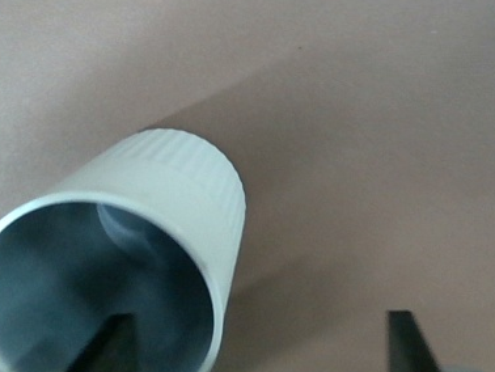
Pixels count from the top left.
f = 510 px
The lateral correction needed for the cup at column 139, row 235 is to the left.
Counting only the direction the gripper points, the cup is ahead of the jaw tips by 5.9 cm.
